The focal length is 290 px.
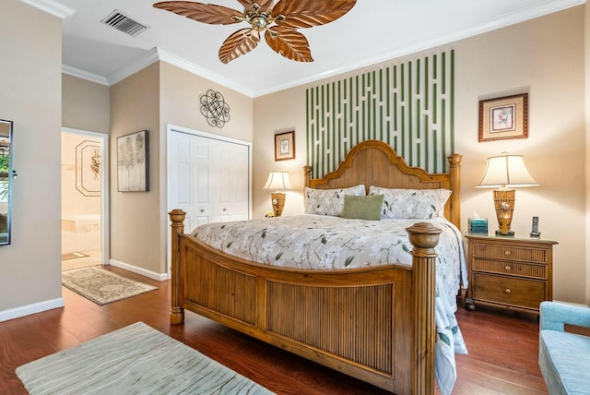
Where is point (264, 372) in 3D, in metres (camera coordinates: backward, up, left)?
(-1.72, -1.04, 0.18)

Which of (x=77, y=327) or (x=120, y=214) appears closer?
(x=77, y=327)

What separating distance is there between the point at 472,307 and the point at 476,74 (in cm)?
238

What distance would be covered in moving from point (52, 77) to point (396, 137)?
12.1 ft

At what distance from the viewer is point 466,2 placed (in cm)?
270

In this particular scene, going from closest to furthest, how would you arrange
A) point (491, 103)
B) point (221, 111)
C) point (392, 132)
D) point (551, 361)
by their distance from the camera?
1. point (551, 361)
2. point (491, 103)
3. point (392, 132)
4. point (221, 111)

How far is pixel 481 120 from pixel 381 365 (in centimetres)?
279

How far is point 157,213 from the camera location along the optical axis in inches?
145

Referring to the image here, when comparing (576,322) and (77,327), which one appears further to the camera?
(77,327)

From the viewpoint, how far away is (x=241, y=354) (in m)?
1.92

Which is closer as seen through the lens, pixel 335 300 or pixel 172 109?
pixel 335 300

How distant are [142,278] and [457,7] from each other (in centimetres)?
464

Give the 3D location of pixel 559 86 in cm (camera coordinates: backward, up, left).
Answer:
(-269, 103, -245)

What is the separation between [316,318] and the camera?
1.61 meters

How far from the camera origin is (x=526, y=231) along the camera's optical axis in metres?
2.83

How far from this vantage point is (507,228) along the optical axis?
8.80ft

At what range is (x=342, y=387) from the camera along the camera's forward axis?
1596mm

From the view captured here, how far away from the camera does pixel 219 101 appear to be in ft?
14.6

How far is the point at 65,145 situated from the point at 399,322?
24.6 feet

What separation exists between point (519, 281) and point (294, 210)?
286cm

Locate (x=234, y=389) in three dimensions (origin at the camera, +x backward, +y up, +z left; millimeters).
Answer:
(-1534, -1016, 319)

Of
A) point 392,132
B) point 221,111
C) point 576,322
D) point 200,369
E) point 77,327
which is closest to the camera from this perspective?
point 576,322

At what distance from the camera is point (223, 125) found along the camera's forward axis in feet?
14.8
